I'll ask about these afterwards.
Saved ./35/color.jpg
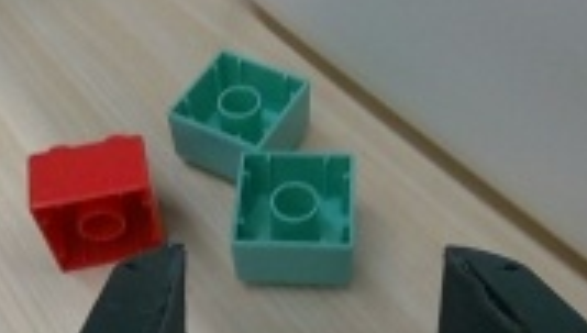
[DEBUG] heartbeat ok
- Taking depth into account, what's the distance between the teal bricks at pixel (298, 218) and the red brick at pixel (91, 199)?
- ~0.054 metres.
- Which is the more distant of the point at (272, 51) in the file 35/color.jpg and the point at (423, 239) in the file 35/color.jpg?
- The point at (272, 51) in the file 35/color.jpg.
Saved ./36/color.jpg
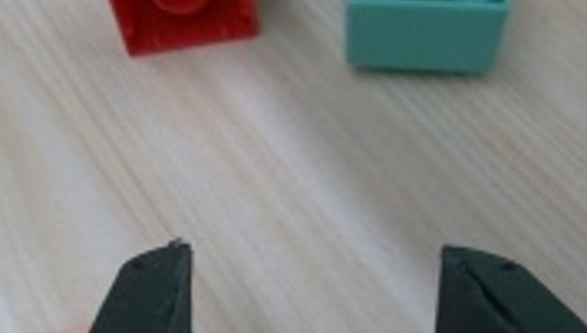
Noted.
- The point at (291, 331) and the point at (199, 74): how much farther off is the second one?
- ~0.036 metres.
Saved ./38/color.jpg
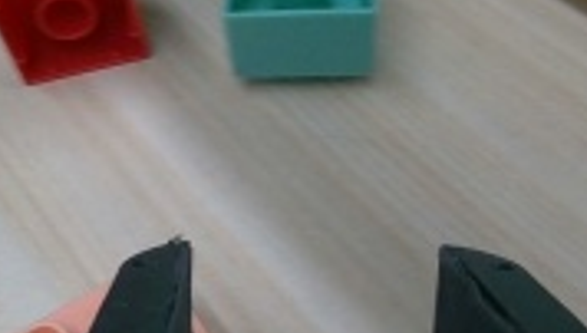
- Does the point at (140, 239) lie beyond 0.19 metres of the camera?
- Nope.
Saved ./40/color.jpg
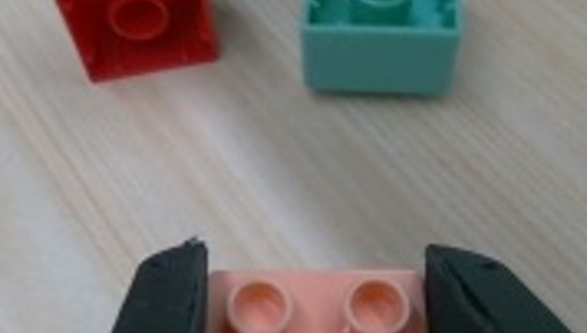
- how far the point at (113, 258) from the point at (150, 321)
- ~0.072 metres.
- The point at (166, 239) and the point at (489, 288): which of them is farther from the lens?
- The point at (166, 239).
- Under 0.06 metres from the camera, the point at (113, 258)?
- Nope.
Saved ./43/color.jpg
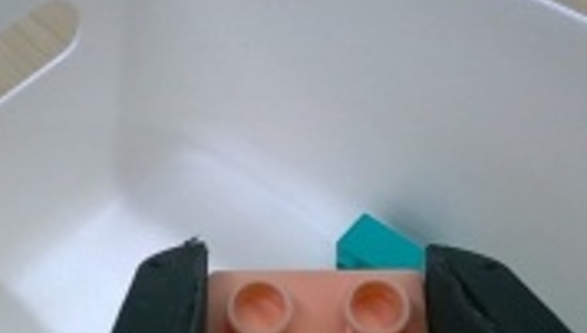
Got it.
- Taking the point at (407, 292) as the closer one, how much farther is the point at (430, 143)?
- ~0.164 metres.
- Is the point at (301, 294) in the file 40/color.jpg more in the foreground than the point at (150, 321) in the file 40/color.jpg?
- Nope.
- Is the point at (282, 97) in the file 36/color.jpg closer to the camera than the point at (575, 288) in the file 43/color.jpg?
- Yep.
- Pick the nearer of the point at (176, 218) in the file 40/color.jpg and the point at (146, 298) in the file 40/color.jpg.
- The point at (146, 298) in the file 40/color.jpg.
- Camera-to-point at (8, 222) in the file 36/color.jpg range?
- ~0.150 metres.
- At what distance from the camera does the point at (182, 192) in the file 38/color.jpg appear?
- ~0.154 metres.
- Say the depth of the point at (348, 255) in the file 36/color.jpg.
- ~0.142 metres.
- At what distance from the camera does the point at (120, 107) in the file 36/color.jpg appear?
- ~0.166 metres.
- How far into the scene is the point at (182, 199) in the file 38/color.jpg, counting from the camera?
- ~0.153 metres.
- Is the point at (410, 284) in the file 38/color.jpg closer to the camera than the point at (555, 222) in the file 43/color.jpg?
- Yep.
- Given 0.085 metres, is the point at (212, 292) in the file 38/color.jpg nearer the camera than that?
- Nope.
